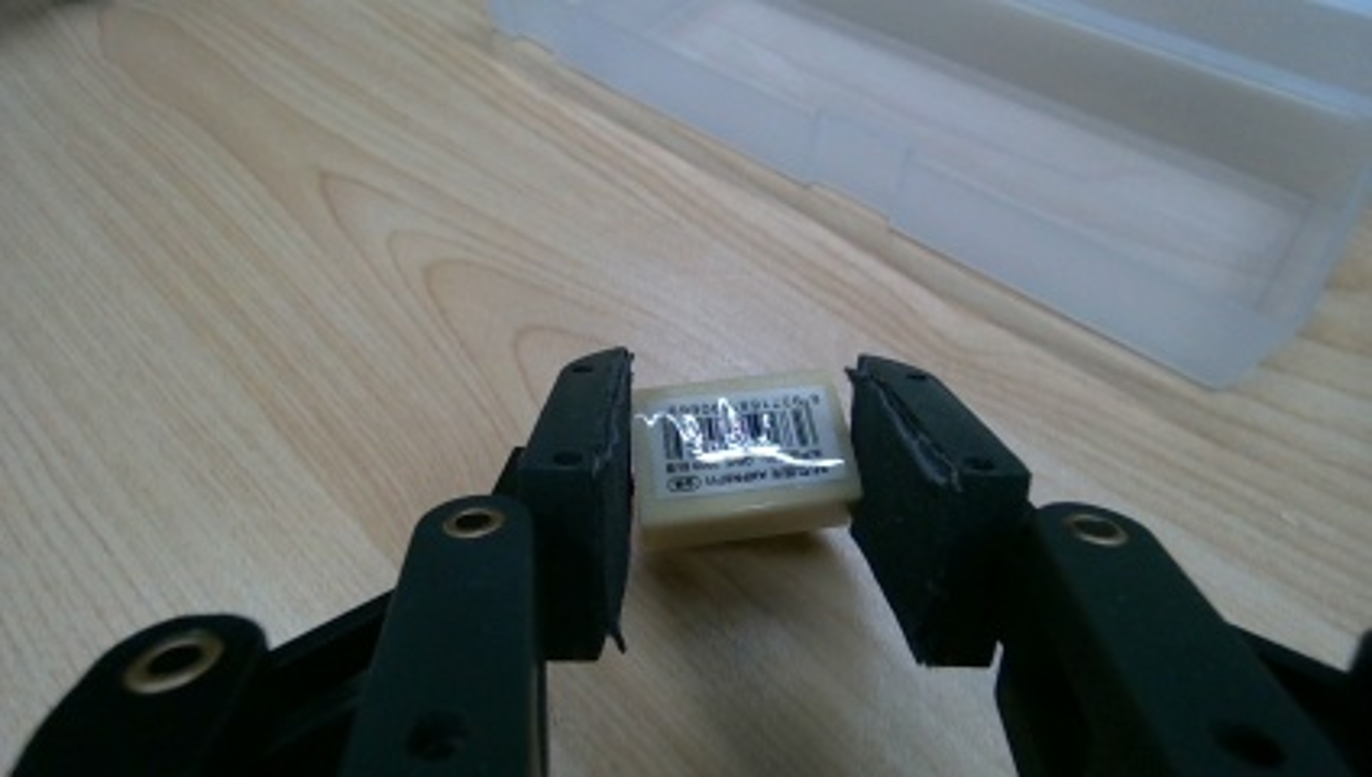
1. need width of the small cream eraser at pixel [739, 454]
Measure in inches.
Something like 1.1 in.
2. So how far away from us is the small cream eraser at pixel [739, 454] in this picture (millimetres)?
Around 92 mm.
